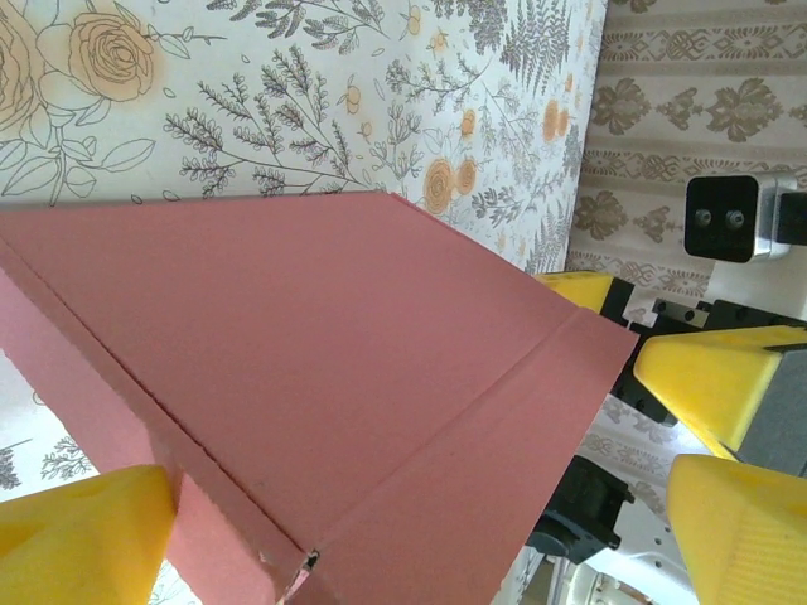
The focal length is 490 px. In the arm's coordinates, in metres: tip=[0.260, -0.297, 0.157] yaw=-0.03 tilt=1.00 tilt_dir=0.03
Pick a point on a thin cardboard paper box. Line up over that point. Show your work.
Thin cardboard paper box: pixel (359, 391)
Going straight down, the gripper lands at: (352, 453)
Gap right in the image ≈ 0.020 m
Gap up in the image ≈ 0.001 m
Image right, in the arm's axes = (cos(yaw), sin(yaw)) = (cos(-0.03), sin(-0.03)) = (1.000, -0.030)
Image up, in the arm's axes = (-sin(yaw), cos(yaw)) = (0.030, 1.000)
Move = gap right × image right + gap up × image up = 0.020 × (1.000, -0.030) + 0.001 × (0.030, 1.000) = (0.020, 0.000) m
Goal = tip + move = (0.260, -0.297) + (0.020, 0.000) = (0.280, -0.297) m
Length of the move = √(0.020² + 0.000²) = 0.02000 m
Lined up before the move (within 0.02 m)? 0.02000 ≥ 0.02, so no
